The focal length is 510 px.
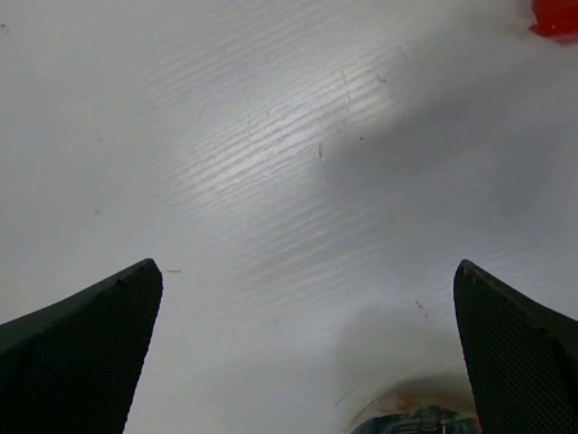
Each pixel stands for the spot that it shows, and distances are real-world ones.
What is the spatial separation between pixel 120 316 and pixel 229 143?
0.169 metres

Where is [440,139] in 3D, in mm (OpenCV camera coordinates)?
(79, -40, 256)

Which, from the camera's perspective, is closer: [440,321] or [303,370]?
[440,321]

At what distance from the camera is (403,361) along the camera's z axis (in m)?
0.291

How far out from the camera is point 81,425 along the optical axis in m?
0.107

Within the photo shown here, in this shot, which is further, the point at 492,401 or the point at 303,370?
the point at 303,370

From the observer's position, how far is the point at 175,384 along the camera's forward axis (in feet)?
1.079

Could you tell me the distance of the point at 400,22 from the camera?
9.67 inches

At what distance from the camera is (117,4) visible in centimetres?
27.5

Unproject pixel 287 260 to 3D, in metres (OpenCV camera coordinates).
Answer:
(0.000, 0.025, 0.291)

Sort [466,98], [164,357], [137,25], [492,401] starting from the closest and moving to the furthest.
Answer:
[492,401], [466,98], [137,25], [164,357]

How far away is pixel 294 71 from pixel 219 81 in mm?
41

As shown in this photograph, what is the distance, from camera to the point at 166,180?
294 millimetres

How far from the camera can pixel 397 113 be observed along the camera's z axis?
0.844ft

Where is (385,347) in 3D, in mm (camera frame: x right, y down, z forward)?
(56, 75, 291)

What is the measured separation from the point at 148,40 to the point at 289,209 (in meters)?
0.118

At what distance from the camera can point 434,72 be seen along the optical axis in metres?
0.248

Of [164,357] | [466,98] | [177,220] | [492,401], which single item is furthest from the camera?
[164,357]

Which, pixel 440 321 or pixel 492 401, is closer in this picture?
pixel 492 401

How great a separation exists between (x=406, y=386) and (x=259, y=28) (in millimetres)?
217

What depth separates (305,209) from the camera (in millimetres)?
281

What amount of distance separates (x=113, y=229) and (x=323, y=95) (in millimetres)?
149

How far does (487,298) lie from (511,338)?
0.055ft
